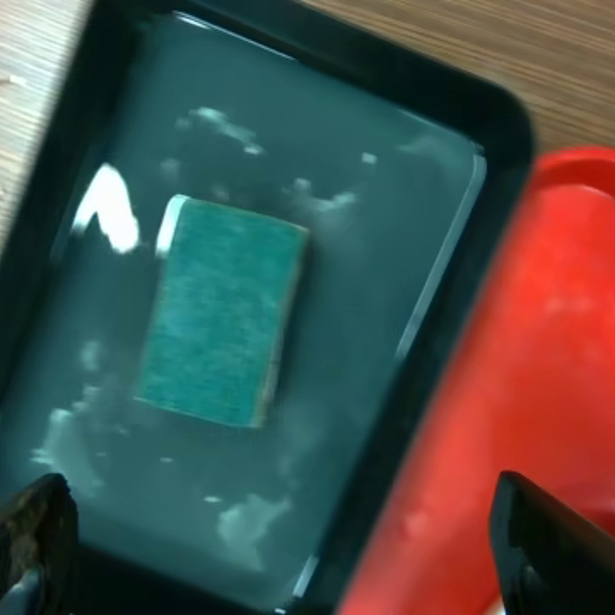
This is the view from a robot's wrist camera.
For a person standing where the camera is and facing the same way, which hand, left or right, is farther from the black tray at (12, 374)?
right
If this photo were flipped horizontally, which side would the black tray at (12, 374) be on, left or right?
right
